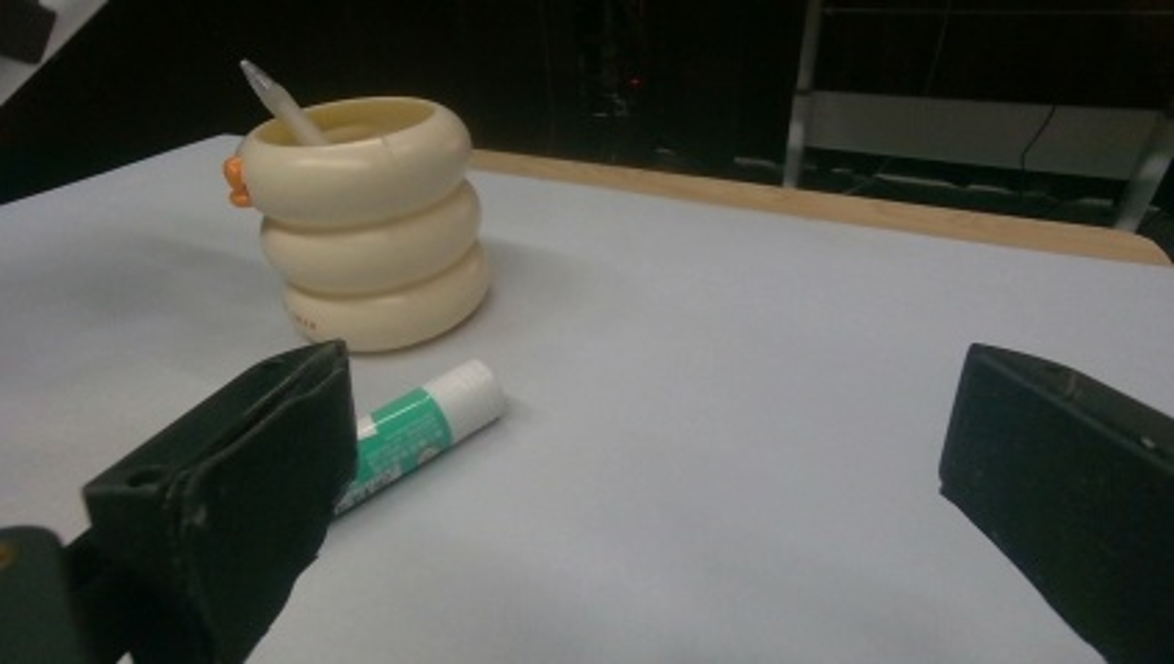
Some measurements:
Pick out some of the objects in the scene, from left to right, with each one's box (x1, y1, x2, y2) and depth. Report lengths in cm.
- cream pen holder: [224, 97, 490, 351], 25.2 cm
- green white glue stick: [335, 360, 507, 517], 21.7 cm

